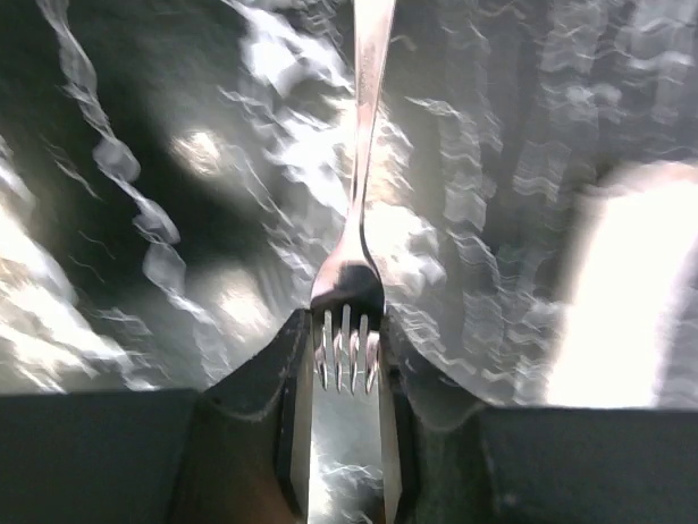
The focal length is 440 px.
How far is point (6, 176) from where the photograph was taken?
0.412 ft

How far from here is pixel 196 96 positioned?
0.469ft

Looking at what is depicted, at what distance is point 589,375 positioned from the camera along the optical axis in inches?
12.16

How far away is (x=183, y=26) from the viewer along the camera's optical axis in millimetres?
134

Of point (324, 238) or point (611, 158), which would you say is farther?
point (611, 158)

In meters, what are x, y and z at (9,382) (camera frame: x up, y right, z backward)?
(-0.039, -0.111, -0.144)

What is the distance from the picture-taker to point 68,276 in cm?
14.2

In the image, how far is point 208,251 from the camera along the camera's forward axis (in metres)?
0.162

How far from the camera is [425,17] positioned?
0.174m

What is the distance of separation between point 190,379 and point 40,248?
0.073m

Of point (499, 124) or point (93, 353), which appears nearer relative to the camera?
point (93, 353)

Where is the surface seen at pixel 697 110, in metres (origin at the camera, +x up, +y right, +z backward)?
(0.106, 0.244, -0.303)

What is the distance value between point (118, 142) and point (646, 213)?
0.272 m

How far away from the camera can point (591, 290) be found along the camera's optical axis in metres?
0.268

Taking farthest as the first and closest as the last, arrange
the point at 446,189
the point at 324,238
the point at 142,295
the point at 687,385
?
the point at 687,385
the point at 446,189
the point at 324,238
the point at 142,295

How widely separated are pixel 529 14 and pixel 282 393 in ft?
0.674

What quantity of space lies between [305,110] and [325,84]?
12 millimetres

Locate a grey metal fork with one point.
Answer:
(366, 158)
